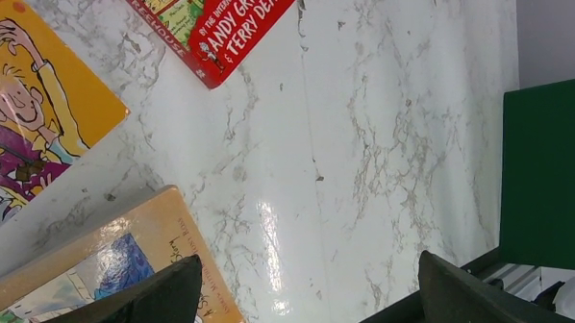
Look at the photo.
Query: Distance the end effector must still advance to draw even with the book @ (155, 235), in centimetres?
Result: 6.1 centimetres
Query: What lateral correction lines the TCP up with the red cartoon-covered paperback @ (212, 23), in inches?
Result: Left 2.6 inches
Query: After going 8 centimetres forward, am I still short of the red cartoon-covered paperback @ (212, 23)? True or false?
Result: True
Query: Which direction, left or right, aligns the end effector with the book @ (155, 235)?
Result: Left
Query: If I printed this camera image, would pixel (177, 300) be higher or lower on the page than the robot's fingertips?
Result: Lower
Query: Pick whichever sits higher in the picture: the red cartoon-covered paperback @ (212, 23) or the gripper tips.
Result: The red cartoon-covered paperback @ (212, 23)
